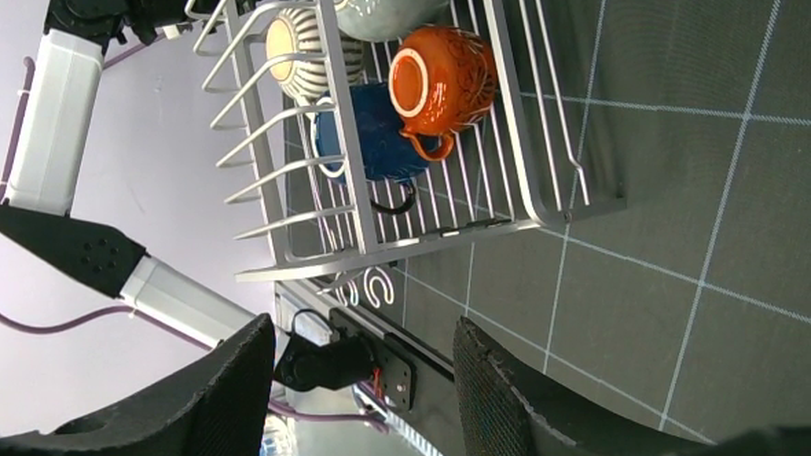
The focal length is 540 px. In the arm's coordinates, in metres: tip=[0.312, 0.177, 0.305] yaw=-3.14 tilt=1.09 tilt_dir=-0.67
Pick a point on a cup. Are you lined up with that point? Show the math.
Cup: pixel (443, 73)
Going straight down, the gripper lands at: (797, 213)
Offset right in the image ~ -0.200 m
Offset up in the image ~ 0.078 m
Image right, in the arm's axes = (cos(yaw), sin(yaw)) = (cos(-3.14), sin(-3.14)) = (-1.000, -0.002)
Image up, in the arm's axes = (-sin(yaw), cos(yaw)) = (0.002, -1.000)
Move = offset right * image right + offset up * image up = -0.200 * (-1.000, -0.002) + 0.078 * (0.002, -1.000) = (0.200, -0.078) m
New position = tip + move = (0.312, 0.177) + (0.200, -0.078) = (0.512, 0.099) m
Distance to move = sqrt(0.200**2 + (-0.078)**2) = 0.215 m
Lined up (within 0.02 m)? 0.215 >= 0.02, so no
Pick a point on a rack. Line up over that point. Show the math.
Rack: pixel (531, 169)
Going straight down, the gripper lands at: (797, 213)
Offset right in the image ~ -0.118 m
Offset up in the image ~ 0.017 m
Image right, in the arm's axes = (cos(yaw), sin(yaw)) = (cos(-3.14), sin(-3.14)) = (-1.000, -0.002)
Image up, in the arm's axes = (-sin(yaw), cos(yaw)) = (0.002, -1.000)
Move = offset right * image right + offset up * image up = -0.118 * (-1.000, -0.002) + 0.017 * (0.002, -1.000) = (0.118, -0.017) m
New position = tip + move = (0.312, 0.177) + (0.118, -0.017) = (0.430, 0.160) m
Distance to move = sqrt(0.118**2 + (-0.017)**2) = 0.119 m
Lined up before the move (within 0.02 m)? 0.119 >= 0.02, so no
